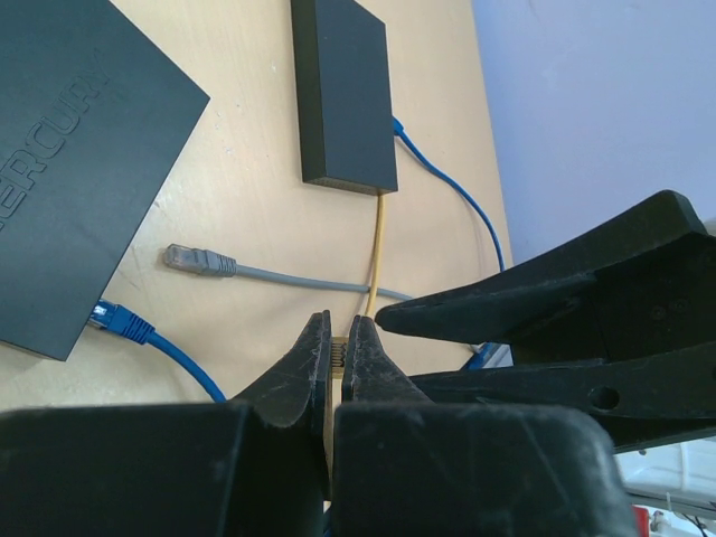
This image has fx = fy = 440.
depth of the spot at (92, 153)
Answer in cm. 19.4cm
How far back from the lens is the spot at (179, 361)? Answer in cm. 22.9cm
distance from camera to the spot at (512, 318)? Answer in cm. 18.4cm
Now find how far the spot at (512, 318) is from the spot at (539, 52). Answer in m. 0.612m
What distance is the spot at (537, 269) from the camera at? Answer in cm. 17.0cm
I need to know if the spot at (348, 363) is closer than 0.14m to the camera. yes
